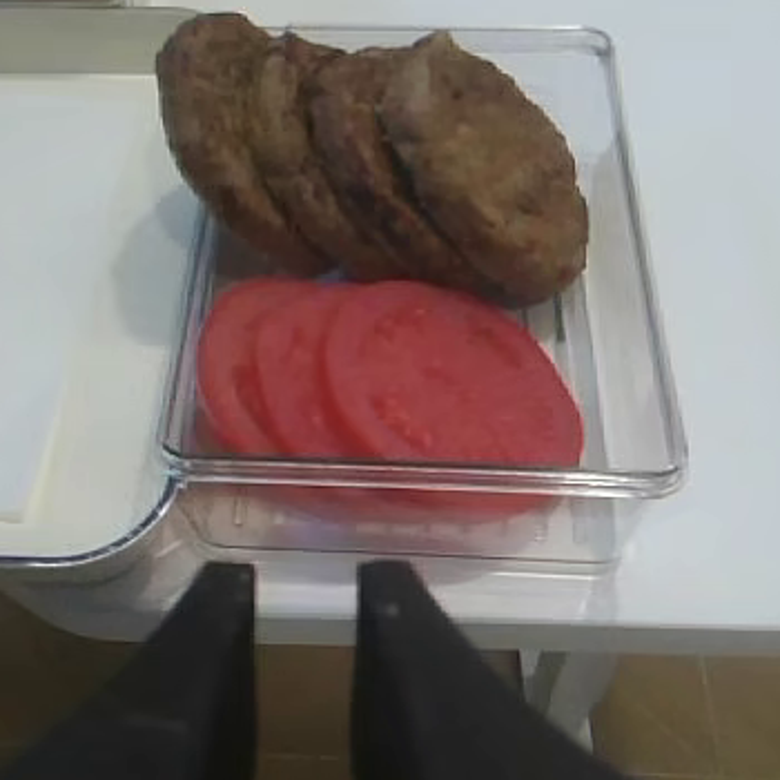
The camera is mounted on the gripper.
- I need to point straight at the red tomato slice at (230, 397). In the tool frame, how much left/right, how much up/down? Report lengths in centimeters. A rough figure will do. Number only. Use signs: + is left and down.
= (2, 4)
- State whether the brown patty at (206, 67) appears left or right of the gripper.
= left
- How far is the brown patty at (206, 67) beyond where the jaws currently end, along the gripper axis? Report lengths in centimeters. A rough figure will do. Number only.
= 24
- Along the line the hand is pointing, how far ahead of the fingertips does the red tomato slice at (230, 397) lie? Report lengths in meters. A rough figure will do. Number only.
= 0.18
